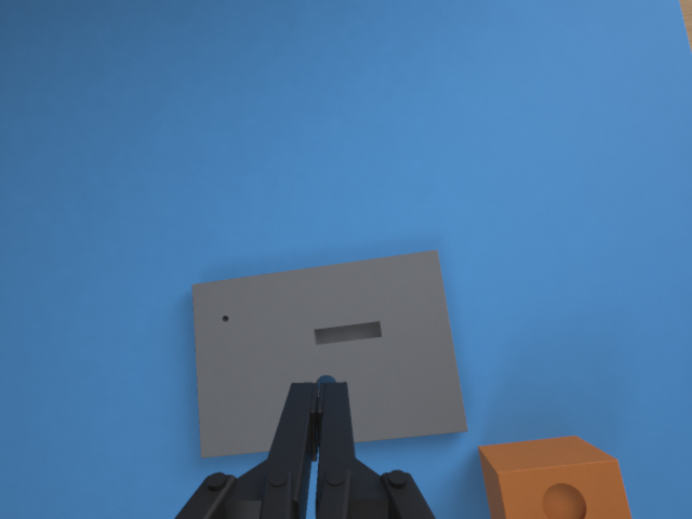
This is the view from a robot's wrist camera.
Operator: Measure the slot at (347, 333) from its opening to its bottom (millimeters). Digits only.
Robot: 8
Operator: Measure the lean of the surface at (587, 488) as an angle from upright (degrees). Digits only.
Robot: 89
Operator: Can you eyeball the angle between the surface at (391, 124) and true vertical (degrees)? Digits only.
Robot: 90
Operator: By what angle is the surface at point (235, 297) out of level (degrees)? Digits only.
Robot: 0
